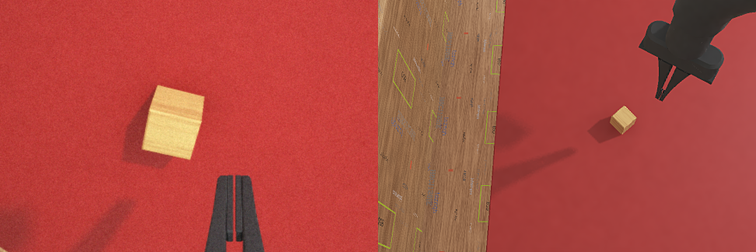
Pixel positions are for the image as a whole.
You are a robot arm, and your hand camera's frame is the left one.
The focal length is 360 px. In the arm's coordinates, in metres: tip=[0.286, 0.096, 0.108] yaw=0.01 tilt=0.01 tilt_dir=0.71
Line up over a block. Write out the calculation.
Block: pixel (173, 122)
Going straight down, the gripper lands at: (233, 72)
Offset right in the picture: about -0.033 m
Offset up in the picture: about -0.016 m
Picture right, in the arm's axes = (cos(yaw), sin(yaw)) = (cos(0.01), sin(0.01)) = (1.000, 0.010)
Picture up, in the arm's axes = (-sin(yaw), cos(yaw)) = (-0.010, 1.000)
Move = offset right * picture right + offset up * picture up = -0.033 * (1.000, 0.010) + (-0.016) * (-0.010, 1.000) = (-0.033, -0.016) m
Target = tip + move = (0.286, 0.096) + (-0.033, -0.016) = (0.253, 0.080) m
Distance to move = sqrt((-0.033)^2 + (-0.016)^2) = 0.037 m
Lined up to begin with (within 0.02 m)? 0.037 >= 0.02, so no
